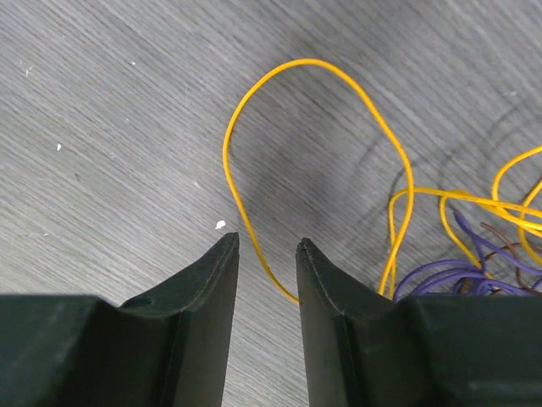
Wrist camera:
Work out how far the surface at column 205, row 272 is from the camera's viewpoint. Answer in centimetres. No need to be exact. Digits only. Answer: 10
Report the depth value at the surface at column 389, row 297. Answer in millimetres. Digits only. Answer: 168
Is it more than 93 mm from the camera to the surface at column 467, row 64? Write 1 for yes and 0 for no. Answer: 1
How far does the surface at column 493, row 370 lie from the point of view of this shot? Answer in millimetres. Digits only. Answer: 30
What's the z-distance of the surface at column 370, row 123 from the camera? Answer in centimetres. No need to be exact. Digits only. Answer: 13
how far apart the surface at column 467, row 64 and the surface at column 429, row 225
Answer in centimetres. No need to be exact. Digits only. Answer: 7
